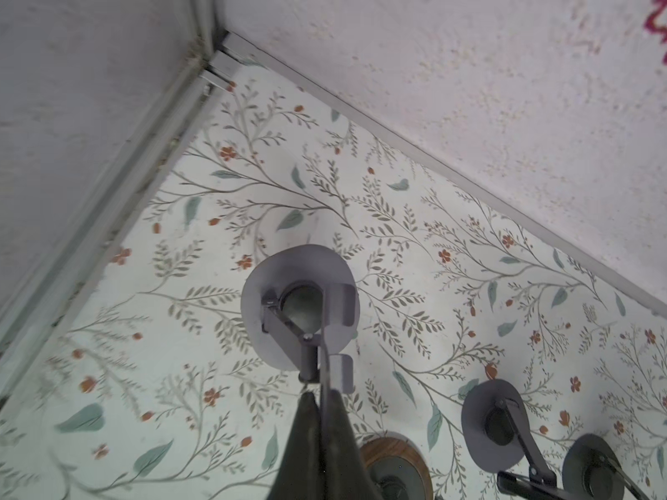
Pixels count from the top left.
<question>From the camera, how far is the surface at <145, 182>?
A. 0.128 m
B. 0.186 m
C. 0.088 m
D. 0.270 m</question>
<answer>D</answer>
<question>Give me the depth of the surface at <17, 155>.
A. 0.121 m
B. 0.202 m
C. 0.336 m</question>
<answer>B</answer>
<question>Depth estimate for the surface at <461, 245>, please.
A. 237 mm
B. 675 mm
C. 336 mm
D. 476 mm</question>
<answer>C</answer>
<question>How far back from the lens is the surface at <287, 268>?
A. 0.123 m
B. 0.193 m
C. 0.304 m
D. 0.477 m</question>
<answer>B</answer>
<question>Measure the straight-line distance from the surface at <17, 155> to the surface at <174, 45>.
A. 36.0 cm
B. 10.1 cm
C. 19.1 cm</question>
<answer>C</answer>
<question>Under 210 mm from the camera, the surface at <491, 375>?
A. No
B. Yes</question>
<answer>A</answer>
